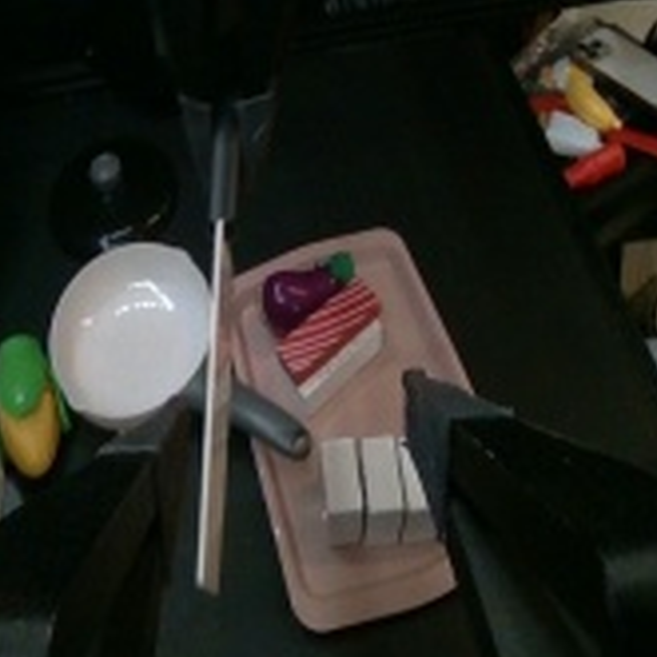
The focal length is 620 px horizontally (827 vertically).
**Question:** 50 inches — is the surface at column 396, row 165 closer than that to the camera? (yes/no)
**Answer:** yes

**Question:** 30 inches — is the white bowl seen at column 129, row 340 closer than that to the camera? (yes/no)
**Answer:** yes

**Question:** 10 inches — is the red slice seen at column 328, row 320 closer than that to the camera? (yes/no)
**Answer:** no

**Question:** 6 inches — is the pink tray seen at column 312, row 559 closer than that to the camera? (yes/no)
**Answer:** no

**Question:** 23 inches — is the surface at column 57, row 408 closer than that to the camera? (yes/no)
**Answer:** yes

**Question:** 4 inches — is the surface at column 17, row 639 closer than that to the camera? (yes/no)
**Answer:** yes

